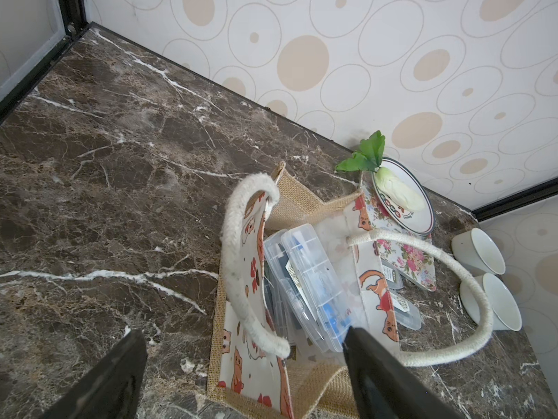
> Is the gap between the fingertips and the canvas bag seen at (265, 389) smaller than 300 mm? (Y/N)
Y.
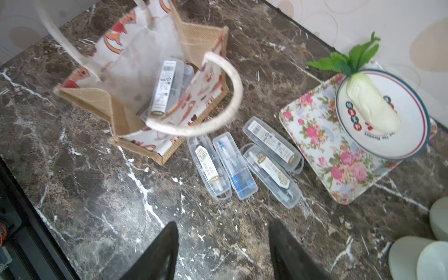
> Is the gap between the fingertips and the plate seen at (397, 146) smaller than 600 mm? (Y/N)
Y.
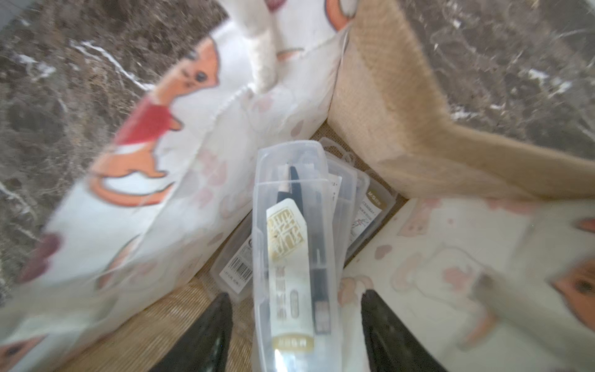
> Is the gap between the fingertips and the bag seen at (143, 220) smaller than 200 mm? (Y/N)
Y.
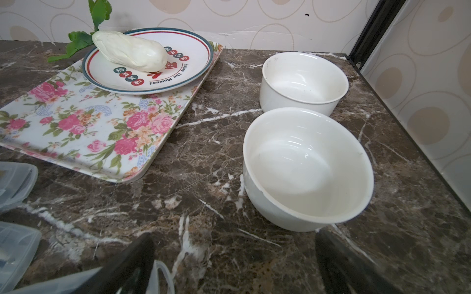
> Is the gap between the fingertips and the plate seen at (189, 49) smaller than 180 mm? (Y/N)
N.
